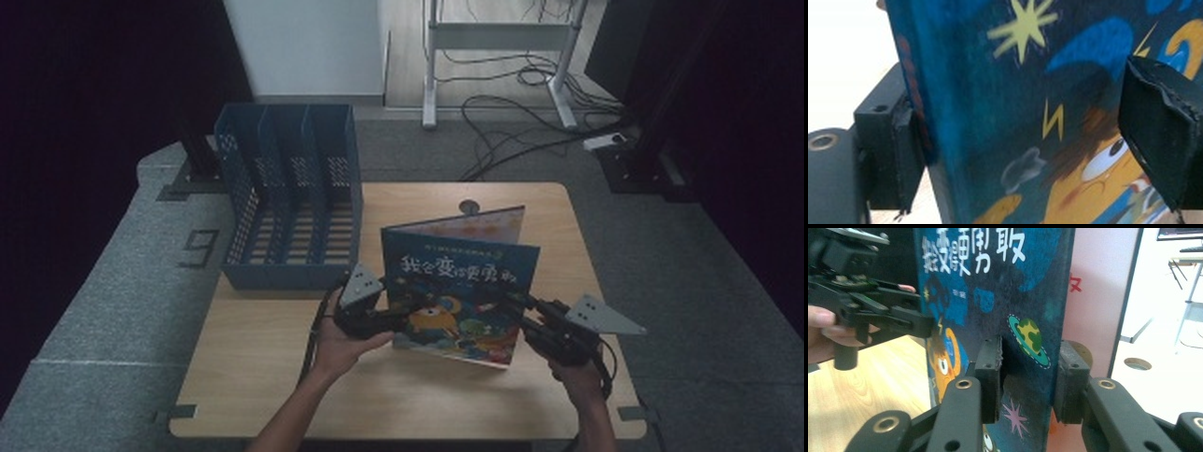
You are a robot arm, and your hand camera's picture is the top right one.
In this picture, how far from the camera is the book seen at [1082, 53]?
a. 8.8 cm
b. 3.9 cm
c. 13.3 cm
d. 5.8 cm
a.
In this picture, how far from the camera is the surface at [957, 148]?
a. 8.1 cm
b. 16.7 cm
a.
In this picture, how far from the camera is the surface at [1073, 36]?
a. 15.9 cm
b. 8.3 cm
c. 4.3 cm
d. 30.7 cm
b.
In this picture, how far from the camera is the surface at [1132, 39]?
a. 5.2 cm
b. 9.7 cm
b.
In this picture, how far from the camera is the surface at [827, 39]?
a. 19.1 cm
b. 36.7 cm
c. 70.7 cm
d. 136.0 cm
b.
